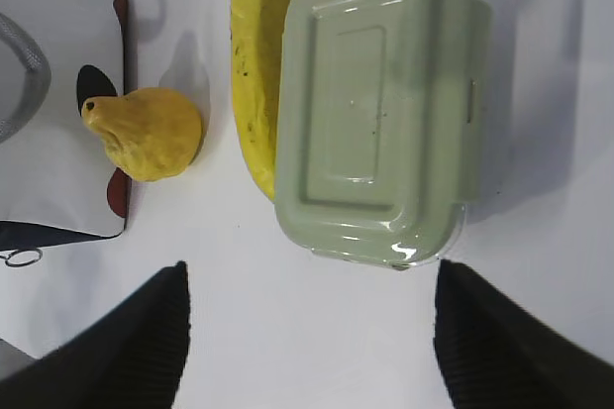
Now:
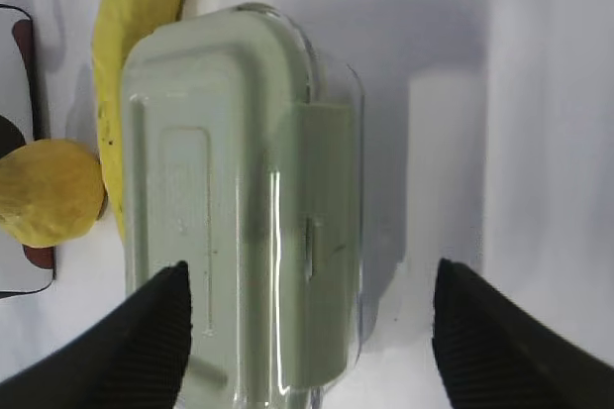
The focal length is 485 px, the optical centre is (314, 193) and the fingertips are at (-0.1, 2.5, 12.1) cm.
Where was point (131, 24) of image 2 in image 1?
out of view
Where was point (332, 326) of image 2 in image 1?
[478, 163]
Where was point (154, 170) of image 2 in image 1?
[325, 66]
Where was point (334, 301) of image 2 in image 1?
[479, 146]
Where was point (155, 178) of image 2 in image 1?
[329, 70]
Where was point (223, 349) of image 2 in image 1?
[389, 186]
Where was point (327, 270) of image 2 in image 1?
[477, 122]
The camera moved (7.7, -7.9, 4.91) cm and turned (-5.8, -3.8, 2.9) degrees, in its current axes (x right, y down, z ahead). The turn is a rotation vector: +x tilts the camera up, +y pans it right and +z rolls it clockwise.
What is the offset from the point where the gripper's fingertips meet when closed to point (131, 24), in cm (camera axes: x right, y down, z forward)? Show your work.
Same point in image 1: out of view, so can't triangulate
Depth by eye: about 24.7 cm
Right of the camera = (x - centre x) * depth / focal length = (131 - 314) * 24.7 / 485 = -9.3 cm
Down from the camera = (y - centre y) * depth / focal length = (24 - 193) * 24.7 / 485 = -8.6 cm
Offset = (right, down, depth) - fingertips = (-9.3, -8.6, 24.7) - (-0.1, 2.5, 12.1) = (-9.2, -11.1, 12.6) cm
Would the fingertips close on that exact spot? no
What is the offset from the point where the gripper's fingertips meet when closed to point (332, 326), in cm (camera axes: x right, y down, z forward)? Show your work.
Same point in image 1: (478, 163)
Lens distortion: small
Corrected for the turn = (478, 163) rotated by (5.8, 3.8, -2.9) degrees = (514, 102)
Disparity in y = 102 - 326 = -224 px
Pixels from centre = 102 - 193 = -91 px
Depth = (focal length * move down - pixels from centre * move ahead) / disparity = (485 * (-7.9) - (-91) * 4.91) / (-224) = (-3831.5 - (-446.81)) / (-224) = -3384.69 / (-224) = 15.1 cm
Right of the camera = (x - centre x) * depth / focal length = (332 - 314) * 15.1 / 485 = 0.6 cm
Down from the camera = (y - centre y) * depth / focal length = (326 - 193) * 15.1 / 485 = 4.1 cm
Offset = (right, down, depth) - fingertips = (0.6, 4.1, 15.1) - (-0.1, 2.5, 12.1) = (0.7, 1.6, 3.0) cm
Would the fingertips close on that exact spot? no
